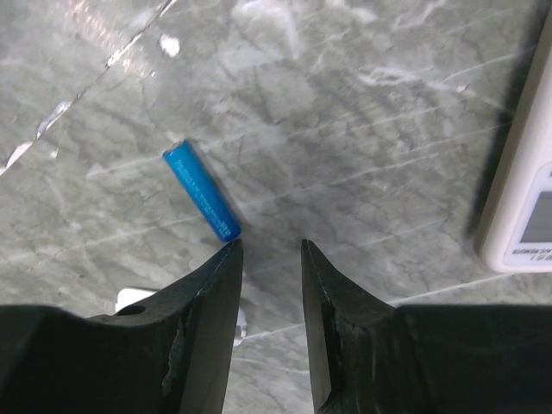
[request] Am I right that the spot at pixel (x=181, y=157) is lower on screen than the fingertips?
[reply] No.
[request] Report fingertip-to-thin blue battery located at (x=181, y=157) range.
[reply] Approx. 53 mm.
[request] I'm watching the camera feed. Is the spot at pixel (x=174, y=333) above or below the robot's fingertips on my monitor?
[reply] Below.
